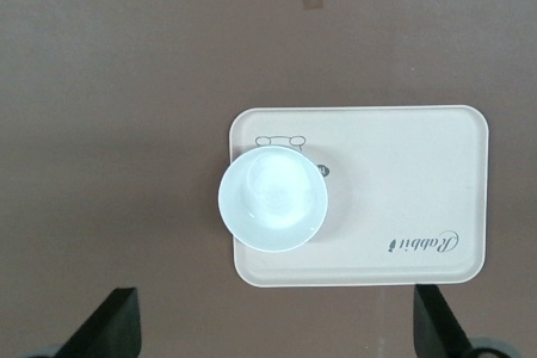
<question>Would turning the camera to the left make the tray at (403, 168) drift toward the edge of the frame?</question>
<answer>Yes</answer>
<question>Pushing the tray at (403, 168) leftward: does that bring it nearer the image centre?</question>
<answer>Yes</answer>
